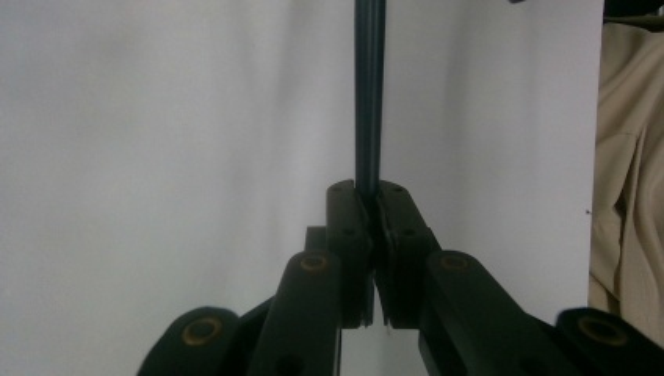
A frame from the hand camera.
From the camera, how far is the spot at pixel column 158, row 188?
0.146m

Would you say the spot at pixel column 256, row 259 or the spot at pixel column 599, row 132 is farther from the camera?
the spot at pixel column 599, row 132

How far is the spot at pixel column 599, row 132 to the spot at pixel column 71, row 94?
0.347m

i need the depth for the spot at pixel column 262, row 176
0.152m

